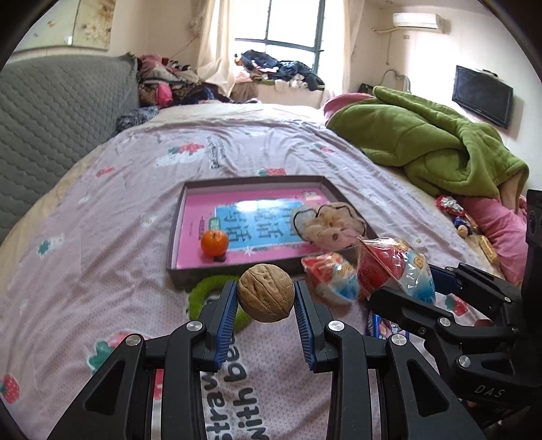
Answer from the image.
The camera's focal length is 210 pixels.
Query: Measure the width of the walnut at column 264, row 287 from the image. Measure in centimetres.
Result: 3.0 cm
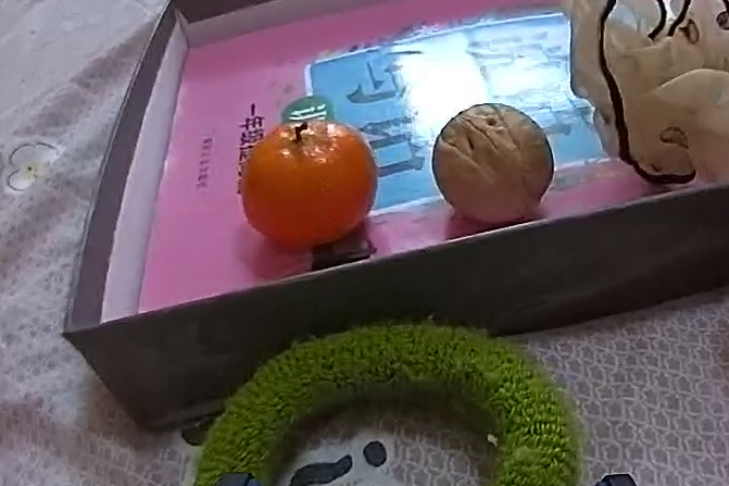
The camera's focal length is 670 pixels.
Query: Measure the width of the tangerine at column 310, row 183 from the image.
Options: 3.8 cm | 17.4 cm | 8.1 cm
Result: 3.8 cm
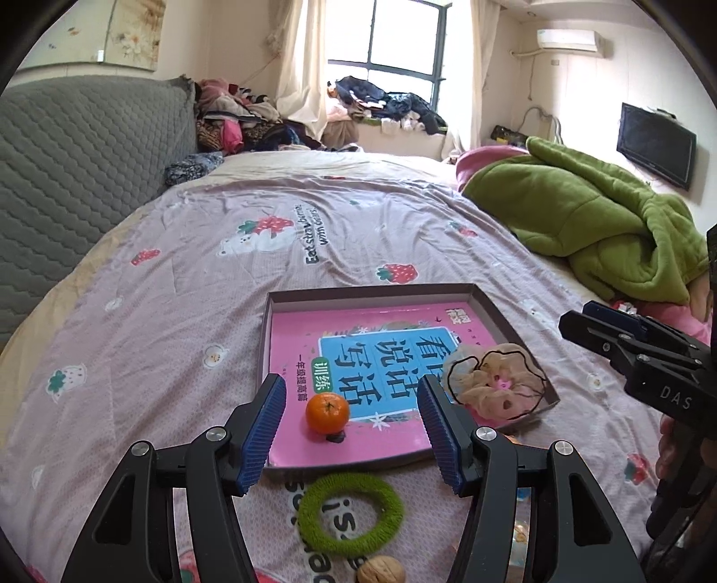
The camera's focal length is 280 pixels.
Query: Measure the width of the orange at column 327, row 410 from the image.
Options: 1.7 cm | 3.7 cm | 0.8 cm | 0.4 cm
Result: 3.7 cm
